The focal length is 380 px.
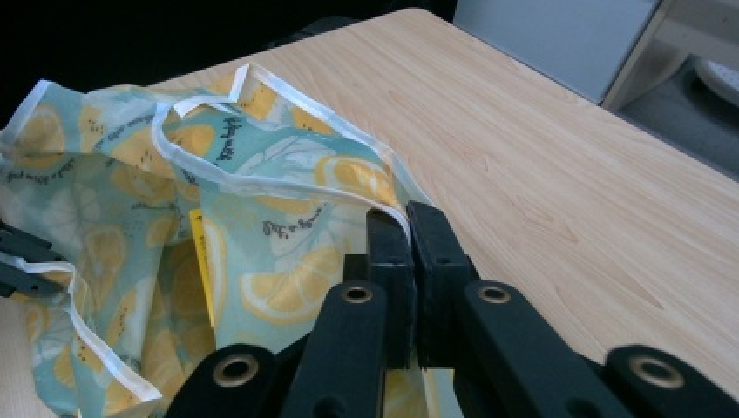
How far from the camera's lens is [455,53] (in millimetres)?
494

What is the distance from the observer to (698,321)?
0.27 meters

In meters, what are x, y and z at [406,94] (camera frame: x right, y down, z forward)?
(0.043, -0.129, 0.431)

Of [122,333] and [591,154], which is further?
[591,154]

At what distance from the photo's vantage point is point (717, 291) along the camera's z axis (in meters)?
0.28

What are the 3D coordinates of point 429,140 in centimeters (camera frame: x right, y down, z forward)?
(6.1, -6.9, 38.3)

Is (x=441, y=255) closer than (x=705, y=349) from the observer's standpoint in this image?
Yes

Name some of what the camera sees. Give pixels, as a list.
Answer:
- bag [173, 227]
- white-edged hem [396, 213]

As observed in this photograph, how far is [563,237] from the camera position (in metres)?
0.31

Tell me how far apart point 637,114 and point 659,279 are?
138.8 cm

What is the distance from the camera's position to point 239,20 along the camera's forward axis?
3.066ft

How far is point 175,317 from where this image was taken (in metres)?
0.25

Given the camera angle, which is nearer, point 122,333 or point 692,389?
point 692,389

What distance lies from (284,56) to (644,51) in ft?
3.93

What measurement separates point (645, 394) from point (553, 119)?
1.365 feet

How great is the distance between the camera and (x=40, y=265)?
204 mm

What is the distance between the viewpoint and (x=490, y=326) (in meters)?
0.06

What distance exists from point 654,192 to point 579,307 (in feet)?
0.53
